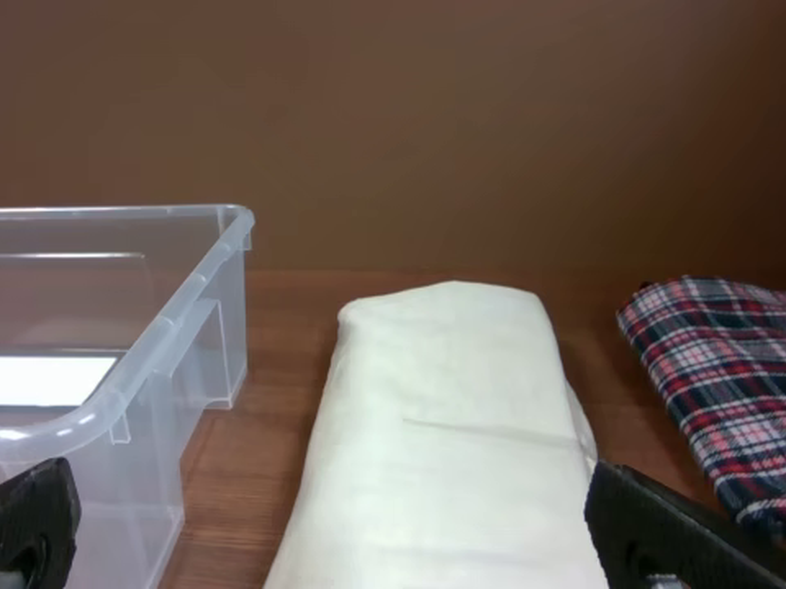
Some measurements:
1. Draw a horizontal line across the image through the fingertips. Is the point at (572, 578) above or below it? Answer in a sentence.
In the image, the point at (572, 578) is below the fingertips.
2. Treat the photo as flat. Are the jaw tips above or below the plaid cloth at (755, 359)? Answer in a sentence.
In the photo, the jaw tips are below the plaid cloth at (755, 359).
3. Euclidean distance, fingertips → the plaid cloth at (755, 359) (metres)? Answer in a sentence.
The plaid cloth is 0.397m away.
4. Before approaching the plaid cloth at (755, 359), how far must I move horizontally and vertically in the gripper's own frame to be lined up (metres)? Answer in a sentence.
The gripper should go 0.285m to the right and 0.124m down.
